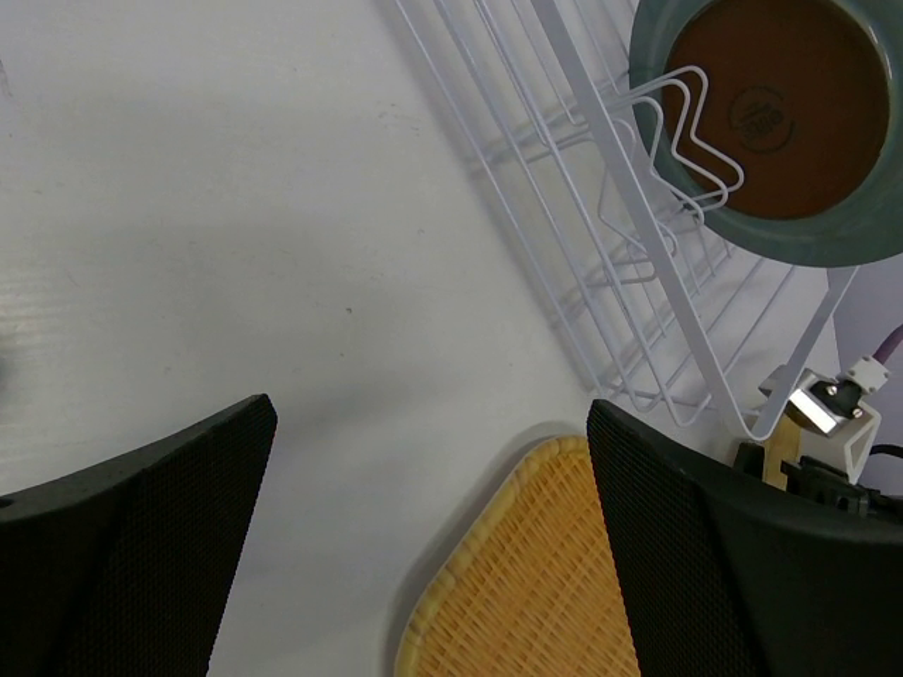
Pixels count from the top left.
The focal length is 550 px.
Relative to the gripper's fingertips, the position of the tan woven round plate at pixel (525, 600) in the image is lower.
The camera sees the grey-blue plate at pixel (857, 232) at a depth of 30.7 centimetres.
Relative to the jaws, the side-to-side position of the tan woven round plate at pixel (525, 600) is 4.8 centimetres to the right.
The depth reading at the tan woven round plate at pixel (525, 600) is 30.4 centimetres.
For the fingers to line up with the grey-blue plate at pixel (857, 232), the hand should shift 23.3 centimetres to the right.
